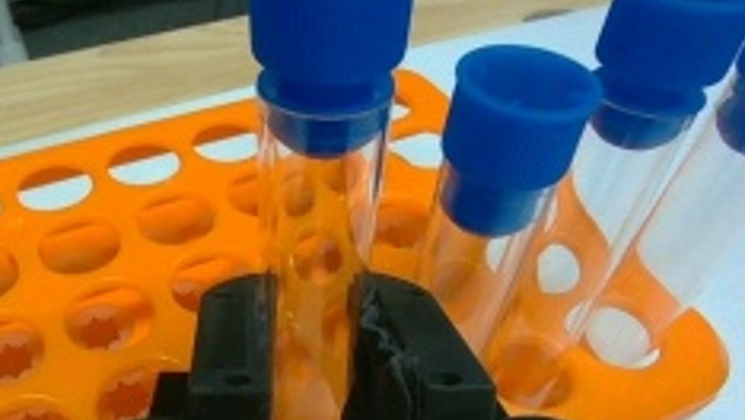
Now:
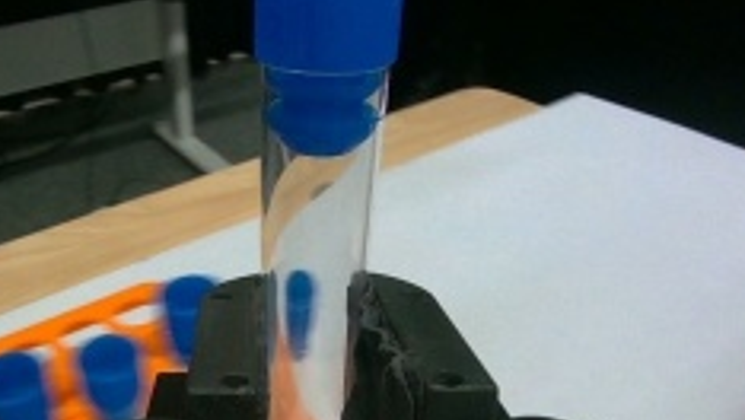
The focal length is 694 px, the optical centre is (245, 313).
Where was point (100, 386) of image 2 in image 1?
[513, 132]
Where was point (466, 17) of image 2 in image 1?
out of view
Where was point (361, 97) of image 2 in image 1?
on the gripper
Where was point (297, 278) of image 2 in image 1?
moved
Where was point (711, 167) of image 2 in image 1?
out of view
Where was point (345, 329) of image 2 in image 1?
moved
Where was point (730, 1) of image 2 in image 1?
out of view
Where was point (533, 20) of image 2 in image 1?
out of view
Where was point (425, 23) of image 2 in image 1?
out of view
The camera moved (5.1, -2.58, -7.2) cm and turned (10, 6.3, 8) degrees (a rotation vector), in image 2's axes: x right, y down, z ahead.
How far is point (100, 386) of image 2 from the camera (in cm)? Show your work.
In image 1: (513, 132)
Lens distortion: small
Without the rotation = (513, 132) rotated by (-10, -6.3, -8) degrees = (404, 233)
Parallax in x = 404 - 100 = 304 px
Pixels from centre = 404 - 245 = 159 px
Depth = (focal length · move right - pixels from centre · move ahead) / parallax = (694 · 5.1 - 159 · (-7.2)) / 304 = (3539.4 - (-1144.8)) / 304 = 4684.2 / 304 = 15.4 cm
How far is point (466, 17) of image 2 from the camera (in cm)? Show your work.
In image 1: out of view, so can't triangulate
Depth ≈ 135.6 cm
